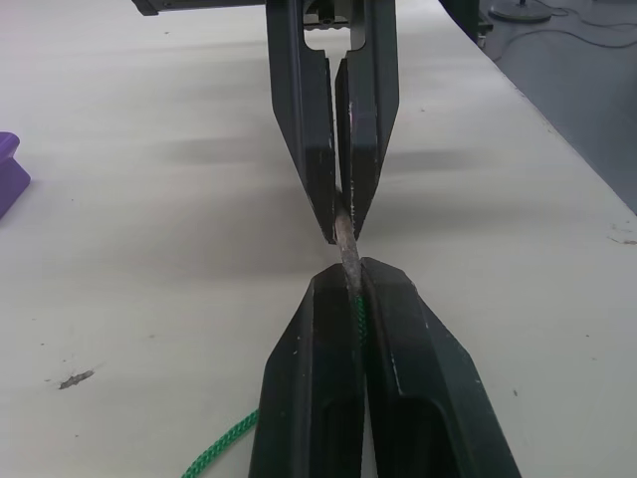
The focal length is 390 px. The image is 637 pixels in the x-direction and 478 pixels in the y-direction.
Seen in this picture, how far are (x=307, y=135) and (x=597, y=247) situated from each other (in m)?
0.10

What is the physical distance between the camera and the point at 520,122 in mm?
178

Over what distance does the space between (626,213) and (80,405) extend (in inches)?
6.88

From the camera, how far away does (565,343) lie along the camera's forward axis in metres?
0.10

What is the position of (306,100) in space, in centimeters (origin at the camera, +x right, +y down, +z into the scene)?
(-0.3, -3.3, 9.3)

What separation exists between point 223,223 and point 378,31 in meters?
0.07

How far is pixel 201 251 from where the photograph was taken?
0.12 m

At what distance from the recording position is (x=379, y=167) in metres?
0.10

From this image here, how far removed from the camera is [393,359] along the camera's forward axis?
6.3 centimetres

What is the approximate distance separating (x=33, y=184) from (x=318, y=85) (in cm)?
14.0

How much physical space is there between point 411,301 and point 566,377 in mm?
51

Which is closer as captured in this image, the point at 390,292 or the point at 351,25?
the point at 390,292

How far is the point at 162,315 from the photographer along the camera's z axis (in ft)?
0.36

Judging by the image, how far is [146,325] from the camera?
0.11 metres

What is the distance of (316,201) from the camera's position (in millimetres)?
101

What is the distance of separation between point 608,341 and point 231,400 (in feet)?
0.31

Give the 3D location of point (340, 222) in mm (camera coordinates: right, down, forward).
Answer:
(6, -4, 104)

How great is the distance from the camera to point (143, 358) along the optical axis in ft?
0.33

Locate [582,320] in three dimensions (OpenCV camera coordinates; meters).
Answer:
(0.071, 0.022, 0.103)
